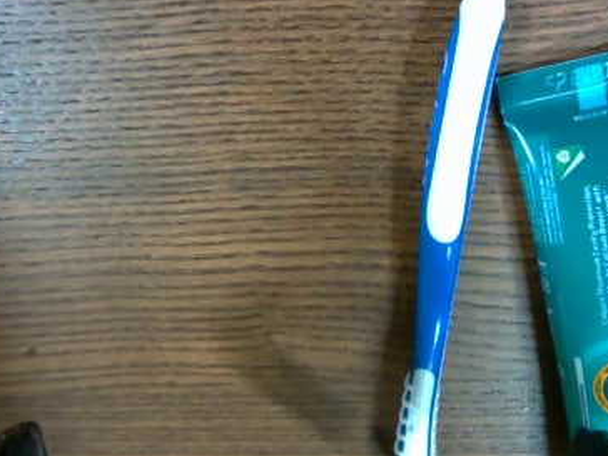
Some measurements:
How far away from the viewer does the point at <393, 431> sit? Tell me briefly.
=> Looks like 0.136 m.
In this picture, how far from the camera is the point at <281, 97>? Tell me briefly.
=> The point at <281, 97> sits about 0.111 m away.
How far into the scene is the point at <408, 329>, counting from the camera? Tell me briefly.
=> Approximately 0.127 m.
Taking 0.2 m as the threshold, is the point at <471, 12> beyond it from the camera?
=> No.
need distance the point at <393, 431> to the point at <480, 346>
Tell me briefly.
=> Roughly 0.032 m.
Tell me the distance between the point at <471, 12> and the point at <448, 248>. Tell me briefly.
=> About 0.044 m apart.
Any idea how far the point at <408, 329> is from the point at <537, 254>? Tell me briefly.
=> My estimate is 0.034 m.
Is the point at <537, 254> more than 0.3 m from where the picture was taken?
=> No.
